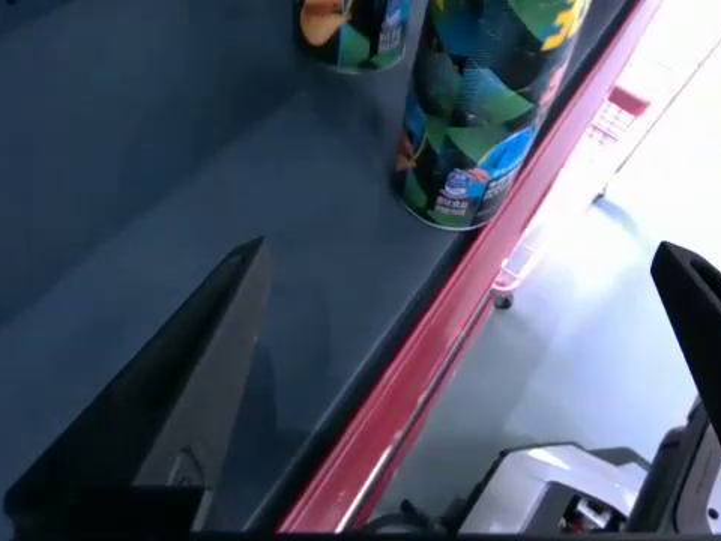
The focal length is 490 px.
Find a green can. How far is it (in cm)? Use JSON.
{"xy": [494, 51], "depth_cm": 18.2}
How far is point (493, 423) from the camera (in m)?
1.18
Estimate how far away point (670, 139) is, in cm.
187.0
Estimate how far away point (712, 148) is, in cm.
183.0
